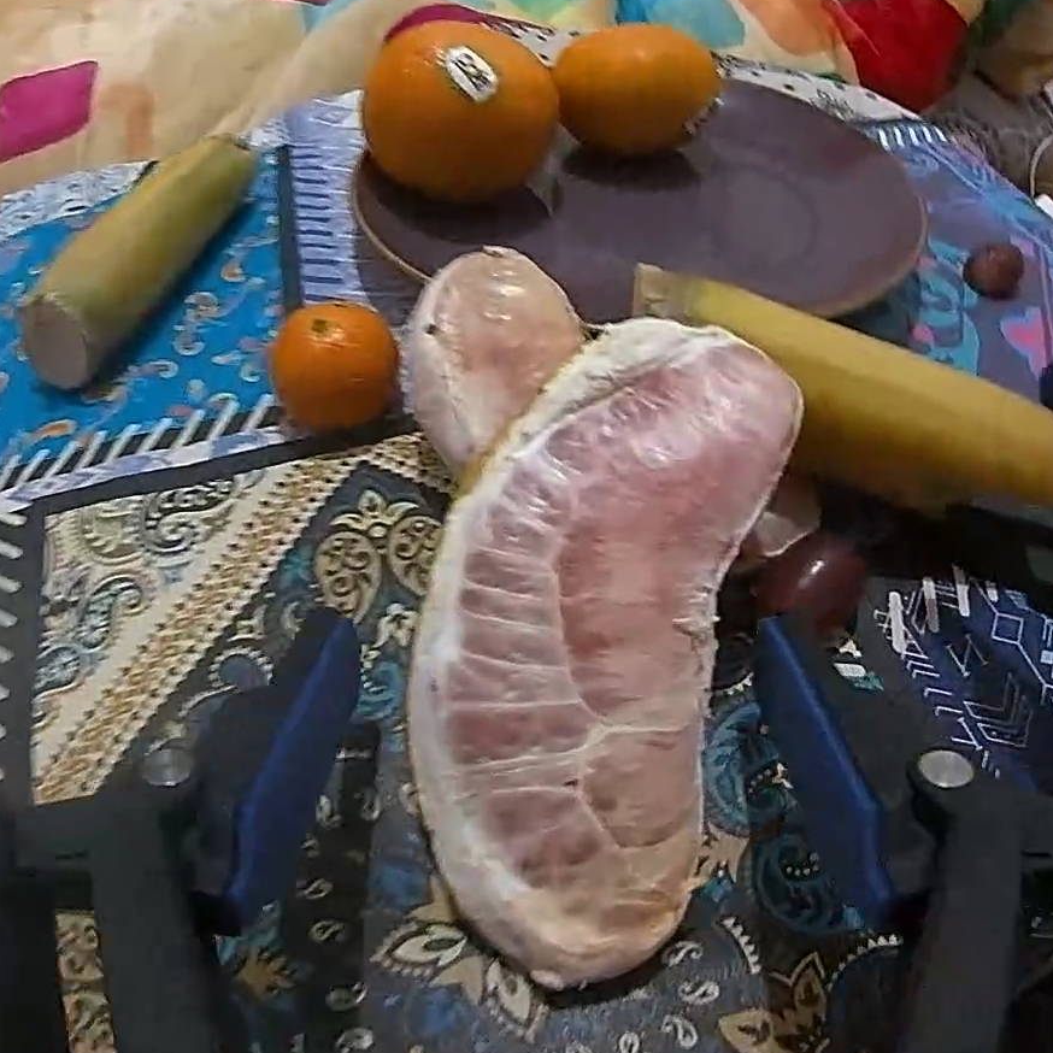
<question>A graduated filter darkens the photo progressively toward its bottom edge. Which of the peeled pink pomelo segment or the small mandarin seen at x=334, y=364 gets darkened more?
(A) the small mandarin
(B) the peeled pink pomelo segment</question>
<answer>B</answer>
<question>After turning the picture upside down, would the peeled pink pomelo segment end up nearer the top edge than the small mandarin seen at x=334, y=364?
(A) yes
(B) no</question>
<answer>A</answer>
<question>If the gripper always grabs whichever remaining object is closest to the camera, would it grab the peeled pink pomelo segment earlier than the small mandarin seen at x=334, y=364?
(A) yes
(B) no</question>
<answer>A</answer>
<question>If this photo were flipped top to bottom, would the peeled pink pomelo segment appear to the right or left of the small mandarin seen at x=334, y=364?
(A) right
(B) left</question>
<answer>A</answer>
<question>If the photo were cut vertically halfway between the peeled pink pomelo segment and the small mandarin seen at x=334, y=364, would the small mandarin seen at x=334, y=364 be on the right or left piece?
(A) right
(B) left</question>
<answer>B</answer>
